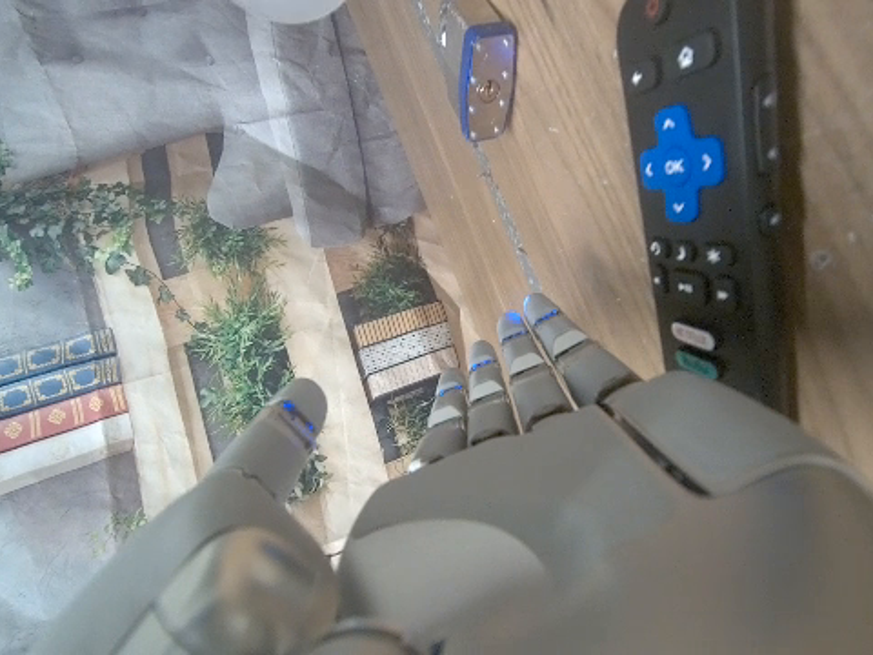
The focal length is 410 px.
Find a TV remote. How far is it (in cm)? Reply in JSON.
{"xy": [695, 44], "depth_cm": 9.4}
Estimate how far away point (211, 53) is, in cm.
55.4
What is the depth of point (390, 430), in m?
0.512
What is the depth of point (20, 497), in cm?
43.9
